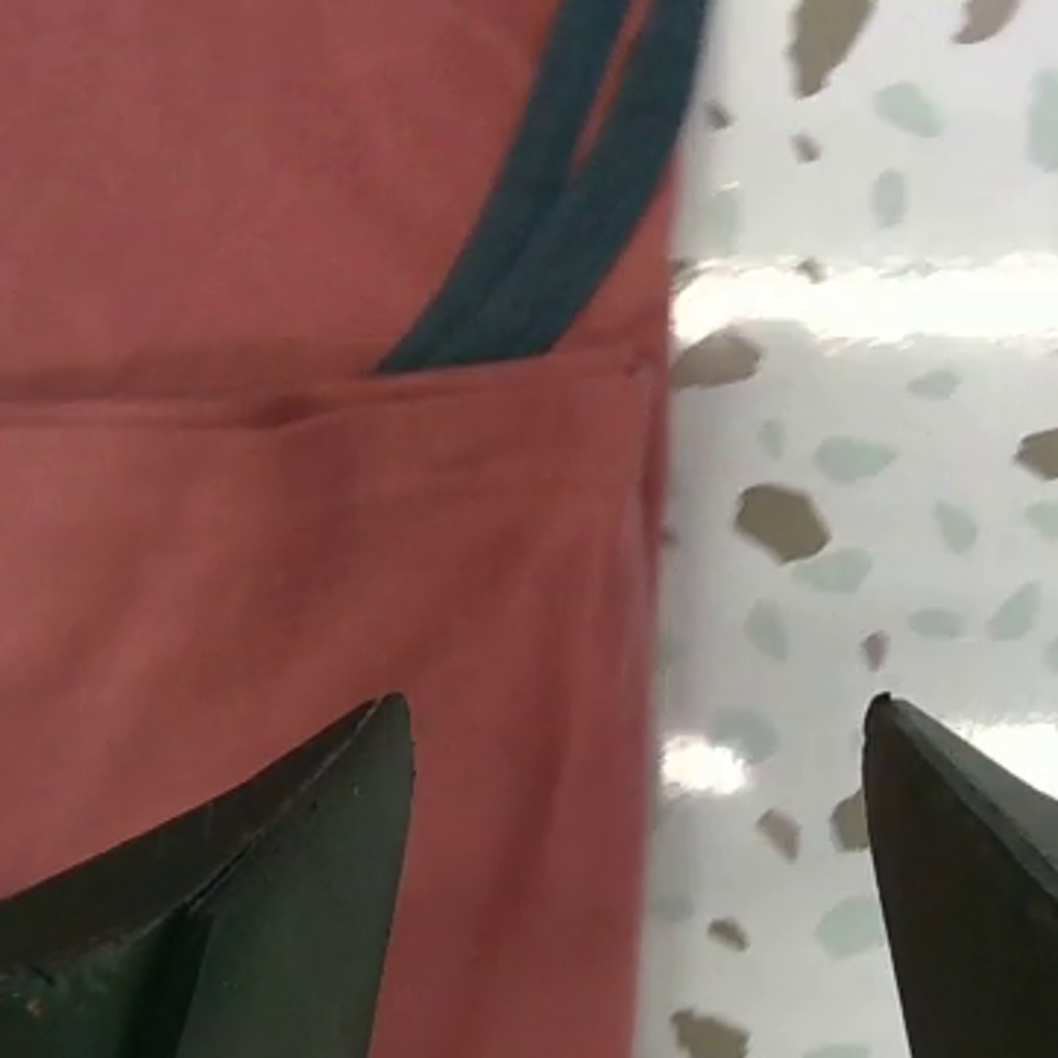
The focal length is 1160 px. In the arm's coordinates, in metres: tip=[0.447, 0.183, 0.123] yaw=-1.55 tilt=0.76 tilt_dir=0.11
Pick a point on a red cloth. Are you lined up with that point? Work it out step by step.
Red cloth: at (130, 145)
Where the gripper would land if lowered straight down: (684, 607)
Offset right in the picture ≈ -0.120 m
Offset up in the picture ≈ 0.102 m
Picture right, in the arm's axes = (cos(yaw), sin(yaw)) = (cos(-1.55), sin(-1.55)) = (0.021, -1.000)
Picture up, in the arm's axes = (-sin(yaw), cos(yaw)) = (1.000, 0.021)
Move = offset right × picture right + offset up × picture up = -0.120 × (0.021, -1.000) + 0.102 × (1.000, 0.021) = (0.099, 0.122) m
Goal = tip + move = (0.447, 0.183) + (0.099, 0.122) = (0.546, 0.305) m
Distance to move = √(0.099² + 0.122²) = 0.157 m
Lined up (within 0.02 m)? 0.157 ≥ 0.02, so no
